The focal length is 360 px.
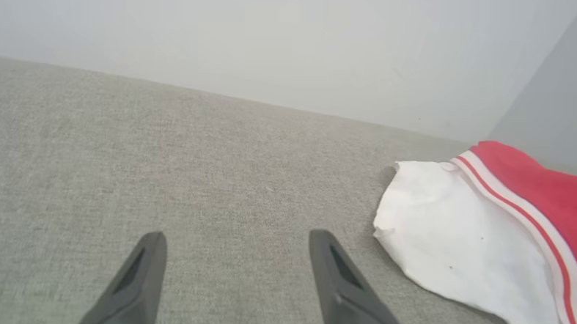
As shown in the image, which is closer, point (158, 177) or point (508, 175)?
point (158, 177)

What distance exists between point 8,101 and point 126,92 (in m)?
0.087

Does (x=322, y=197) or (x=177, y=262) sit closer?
(x=177, y=262)

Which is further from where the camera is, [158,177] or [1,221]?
[158,177]

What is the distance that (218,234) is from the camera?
0.591 feet

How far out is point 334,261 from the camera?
0.089m

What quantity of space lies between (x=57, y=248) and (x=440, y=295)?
0.192m

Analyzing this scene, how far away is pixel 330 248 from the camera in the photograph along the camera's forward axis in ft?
0.307

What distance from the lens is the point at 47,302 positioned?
0.124 metres

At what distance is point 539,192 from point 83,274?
0.281 m

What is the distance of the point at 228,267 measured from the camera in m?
0.165

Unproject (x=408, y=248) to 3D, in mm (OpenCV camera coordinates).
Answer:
(68, 50, 213)

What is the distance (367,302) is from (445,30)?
0.601 meters

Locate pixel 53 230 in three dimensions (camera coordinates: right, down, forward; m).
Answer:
(-0.107, 0.031, 0.151)

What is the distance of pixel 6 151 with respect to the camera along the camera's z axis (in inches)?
7.22

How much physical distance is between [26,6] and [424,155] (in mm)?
468

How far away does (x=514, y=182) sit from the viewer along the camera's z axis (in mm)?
267

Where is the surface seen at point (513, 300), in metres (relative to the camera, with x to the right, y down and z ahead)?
(0.122, 0.076, 0.204)

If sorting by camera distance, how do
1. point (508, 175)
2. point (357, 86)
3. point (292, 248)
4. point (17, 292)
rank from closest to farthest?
1. point (17, 292)
2. point (292, 248)
3. point (508, 175)
4. point (357, 86)

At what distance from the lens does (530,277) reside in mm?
215

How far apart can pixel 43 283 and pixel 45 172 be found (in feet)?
0.239

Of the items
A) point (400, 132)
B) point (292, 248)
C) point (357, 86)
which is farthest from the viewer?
point (357, 86)

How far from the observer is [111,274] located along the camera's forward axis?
0.466 feet
